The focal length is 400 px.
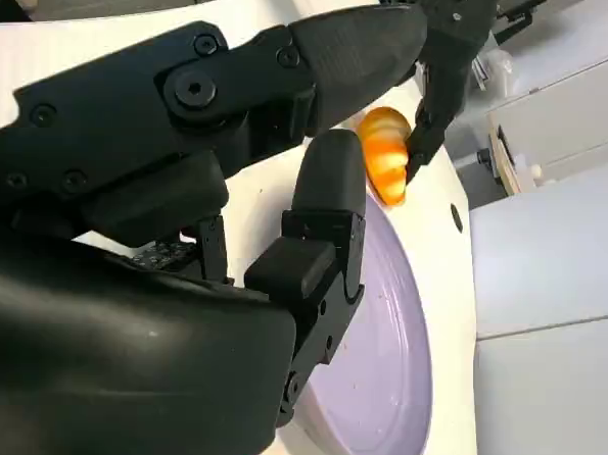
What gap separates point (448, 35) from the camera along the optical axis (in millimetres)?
329

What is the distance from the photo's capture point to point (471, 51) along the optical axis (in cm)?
33.5

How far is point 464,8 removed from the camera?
1.082ft

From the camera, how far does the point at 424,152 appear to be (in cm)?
43.6

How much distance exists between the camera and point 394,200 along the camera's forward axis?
1.518ft

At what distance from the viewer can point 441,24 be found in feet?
1.079

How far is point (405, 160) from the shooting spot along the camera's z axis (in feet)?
1.432

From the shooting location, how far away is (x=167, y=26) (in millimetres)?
245
